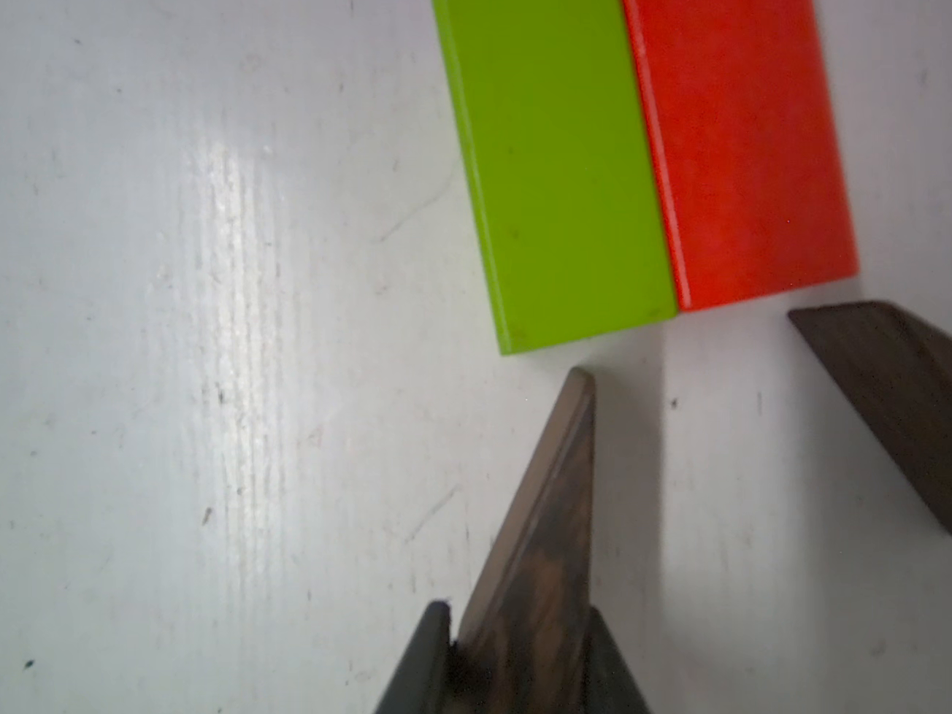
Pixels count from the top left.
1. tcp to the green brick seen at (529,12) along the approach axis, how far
About 29 mm along the axis.
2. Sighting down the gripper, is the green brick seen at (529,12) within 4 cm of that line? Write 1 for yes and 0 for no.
0
